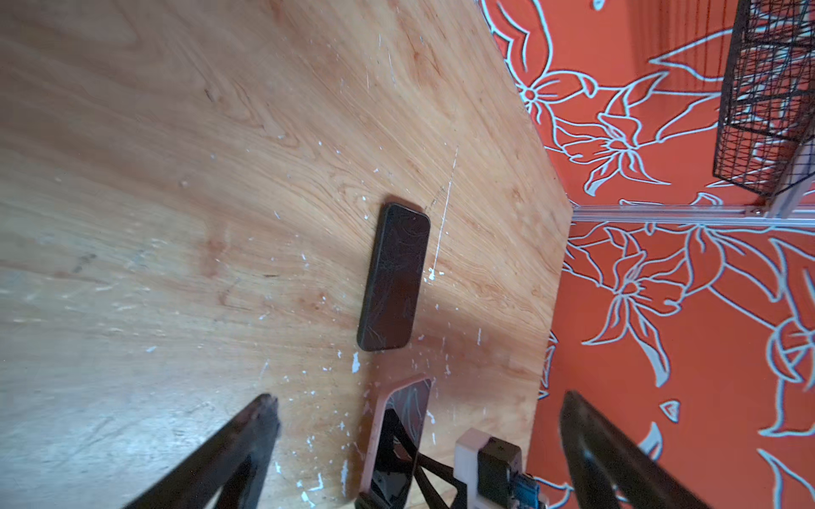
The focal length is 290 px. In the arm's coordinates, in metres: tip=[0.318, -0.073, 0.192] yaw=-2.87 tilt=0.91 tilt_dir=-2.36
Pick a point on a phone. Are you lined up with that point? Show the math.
Phone: at (403, 228)
Going straight down, the gripper lands at: (236, 306)
Gap right in the image: about 0.163 m
Gap up in the image: about 0.052 m
Image right, in the arm's axes = (cos(yaw), sin(yaw)) = (cos(-2.87), sin(-2.87)) = (-0.963, -0.268)
Image up, in the arm's axes = (-sin(yaw), cos(yaw)) = (0.268, -0.963)
Move = gap right * image right + gap up * image up = 0.163 * (-0.963, -0.268) + 0.052 * (0.268, -0.963) = (-0.143, -0.094) m
New position = tip + move = (0.318, -0.073) + (-0.143, -0.094) = (0.175, -0.167) m
Distance to move = sqrt((-0.143)^2 + (-0.094)^2) = 0.171 m
Lined up (within 0.02 m)? 0.171 >= 0.02, so no
